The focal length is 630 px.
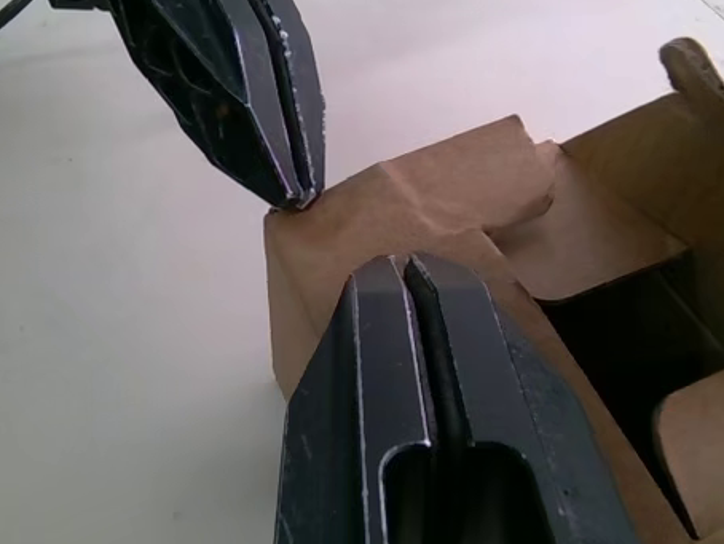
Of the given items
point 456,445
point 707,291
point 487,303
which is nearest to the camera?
point 456,445

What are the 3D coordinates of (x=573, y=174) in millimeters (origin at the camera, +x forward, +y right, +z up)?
(128, 43, 20)

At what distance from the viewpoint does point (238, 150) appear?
0.11 metres

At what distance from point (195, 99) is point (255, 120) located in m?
0.02

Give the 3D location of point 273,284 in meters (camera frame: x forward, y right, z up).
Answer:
(0.127, -0.018, -0.003)

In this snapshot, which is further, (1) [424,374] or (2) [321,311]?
(2) [321,311]

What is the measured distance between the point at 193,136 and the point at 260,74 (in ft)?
0.07

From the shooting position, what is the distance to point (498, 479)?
0.06m

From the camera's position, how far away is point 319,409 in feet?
0.21

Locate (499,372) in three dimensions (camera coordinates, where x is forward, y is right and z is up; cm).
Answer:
(6.8, 1.5, -1.1)

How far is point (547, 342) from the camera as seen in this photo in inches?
3.82

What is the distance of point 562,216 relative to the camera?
0.391 feet

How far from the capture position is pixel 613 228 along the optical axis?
119mm

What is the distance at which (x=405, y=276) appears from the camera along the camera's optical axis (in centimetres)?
10.1

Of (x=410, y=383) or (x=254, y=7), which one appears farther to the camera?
(x=254, y=7)

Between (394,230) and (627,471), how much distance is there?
0.05 m

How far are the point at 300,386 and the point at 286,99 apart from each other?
6.3 cm

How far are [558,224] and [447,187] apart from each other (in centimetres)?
2.2

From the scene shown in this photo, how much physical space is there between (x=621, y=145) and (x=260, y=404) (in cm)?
10.5

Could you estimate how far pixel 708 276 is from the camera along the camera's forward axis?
0.11 metres

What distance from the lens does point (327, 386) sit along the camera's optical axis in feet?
0.22

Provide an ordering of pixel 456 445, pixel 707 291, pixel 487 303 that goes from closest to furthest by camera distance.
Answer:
pixel 456 445, pixel 487 303, pixel 707 291
